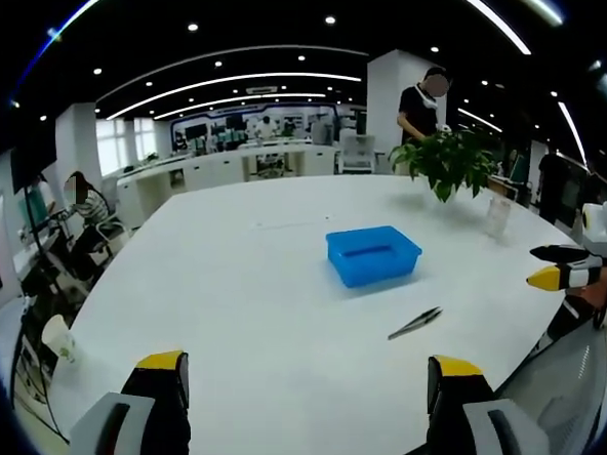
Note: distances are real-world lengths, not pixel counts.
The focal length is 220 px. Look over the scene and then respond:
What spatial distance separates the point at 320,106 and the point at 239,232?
578.3 cm

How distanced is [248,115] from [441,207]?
5.505 meters

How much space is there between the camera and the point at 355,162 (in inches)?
110.37

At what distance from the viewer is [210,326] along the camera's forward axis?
0.950 ft

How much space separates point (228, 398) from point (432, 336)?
29.7 cm

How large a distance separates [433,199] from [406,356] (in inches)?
32.19

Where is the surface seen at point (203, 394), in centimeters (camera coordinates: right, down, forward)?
(-12.7, 19.9, 18.7)

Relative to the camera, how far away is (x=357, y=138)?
2684 mm

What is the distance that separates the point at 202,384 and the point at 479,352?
15.76 inches

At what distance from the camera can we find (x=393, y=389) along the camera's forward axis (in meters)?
0.189

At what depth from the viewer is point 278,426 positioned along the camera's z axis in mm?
158

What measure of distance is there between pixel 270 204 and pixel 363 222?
0.334 m

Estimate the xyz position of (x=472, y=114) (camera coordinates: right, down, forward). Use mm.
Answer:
(4082, -2995, 3619)

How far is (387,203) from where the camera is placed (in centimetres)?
76.6

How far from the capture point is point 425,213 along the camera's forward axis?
68.9cm

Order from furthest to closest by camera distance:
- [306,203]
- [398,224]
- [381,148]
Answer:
[381,148] → [306,203] → [398,224]

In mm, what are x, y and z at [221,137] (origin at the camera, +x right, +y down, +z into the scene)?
(-2078, -2339, 4959)

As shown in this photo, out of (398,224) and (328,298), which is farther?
(398,224)

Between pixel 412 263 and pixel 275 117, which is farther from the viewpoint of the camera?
pixel 275 117

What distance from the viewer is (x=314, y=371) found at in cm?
22.5

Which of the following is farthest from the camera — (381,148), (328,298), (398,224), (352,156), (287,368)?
(381,148)

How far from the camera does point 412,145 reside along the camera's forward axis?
70.9cm

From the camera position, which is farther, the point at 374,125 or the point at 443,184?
the point at 374,125
